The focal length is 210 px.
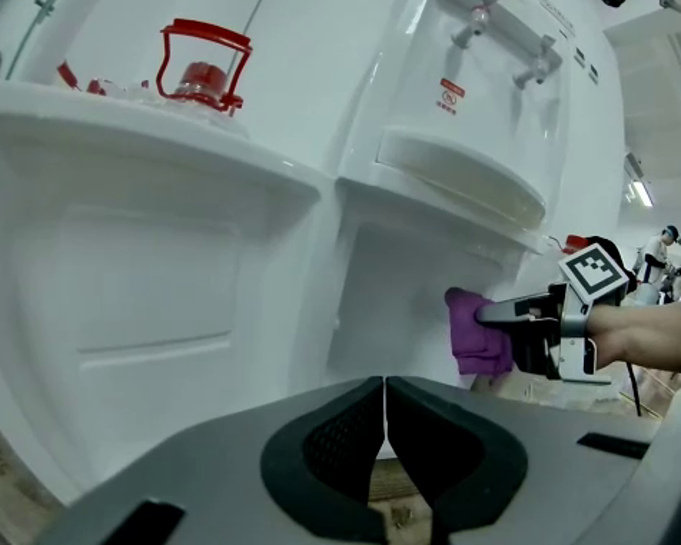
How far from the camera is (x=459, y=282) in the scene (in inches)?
11.07

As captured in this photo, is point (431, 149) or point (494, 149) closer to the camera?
point (431, 149)

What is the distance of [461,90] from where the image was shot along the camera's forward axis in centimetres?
18.7

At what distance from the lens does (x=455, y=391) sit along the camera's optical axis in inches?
3.02

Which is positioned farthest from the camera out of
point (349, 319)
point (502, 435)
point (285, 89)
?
point (285, 89)

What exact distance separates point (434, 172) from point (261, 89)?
383mm

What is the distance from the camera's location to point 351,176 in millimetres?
182

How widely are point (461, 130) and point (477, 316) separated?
0.242 metres

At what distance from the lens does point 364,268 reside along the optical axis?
0.849 feet

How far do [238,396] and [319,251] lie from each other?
19.1 centimetres

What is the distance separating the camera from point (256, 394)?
9.26 inches

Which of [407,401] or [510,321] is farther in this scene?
[510,321]

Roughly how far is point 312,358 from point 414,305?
152 mm

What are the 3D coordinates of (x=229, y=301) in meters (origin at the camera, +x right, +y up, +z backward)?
(-0.102, -0.026, -0.192)

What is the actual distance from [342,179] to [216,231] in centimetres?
11.5

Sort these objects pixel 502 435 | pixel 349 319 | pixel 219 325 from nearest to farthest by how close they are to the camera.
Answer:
pixel 502 435
pixel 219 325
pixel 349 319

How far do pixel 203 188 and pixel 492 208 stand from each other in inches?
10.37

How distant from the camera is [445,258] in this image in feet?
0.879

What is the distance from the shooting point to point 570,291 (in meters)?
0.156

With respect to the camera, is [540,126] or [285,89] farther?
[285,89]

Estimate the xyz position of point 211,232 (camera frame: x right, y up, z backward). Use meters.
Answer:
(-0.103, 0.031, -0.163)

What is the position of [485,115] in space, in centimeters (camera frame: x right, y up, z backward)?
(17.3, 20.2, -19.6)

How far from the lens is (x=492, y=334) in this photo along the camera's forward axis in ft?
0.760
